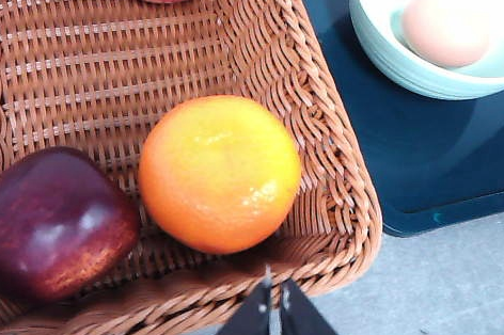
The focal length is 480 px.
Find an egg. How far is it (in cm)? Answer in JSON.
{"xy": [445, 24], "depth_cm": 34.3}
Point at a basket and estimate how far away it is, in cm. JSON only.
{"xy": [80, 69], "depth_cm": 28.5}
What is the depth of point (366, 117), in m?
0.318
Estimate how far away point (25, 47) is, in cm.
28.0
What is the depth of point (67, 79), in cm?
27.9
